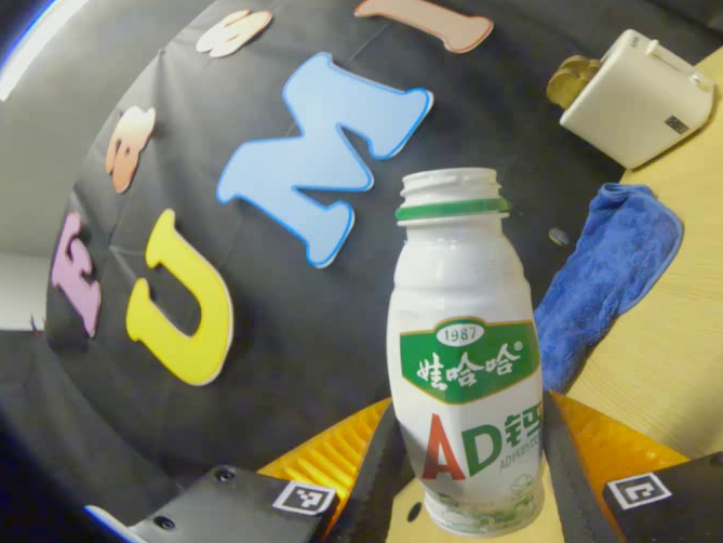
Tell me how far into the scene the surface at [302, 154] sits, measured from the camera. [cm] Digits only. 52.6
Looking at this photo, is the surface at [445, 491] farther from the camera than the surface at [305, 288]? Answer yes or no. no
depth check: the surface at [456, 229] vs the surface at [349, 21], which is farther surface at [349, 21]
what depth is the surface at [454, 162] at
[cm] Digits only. 47.1
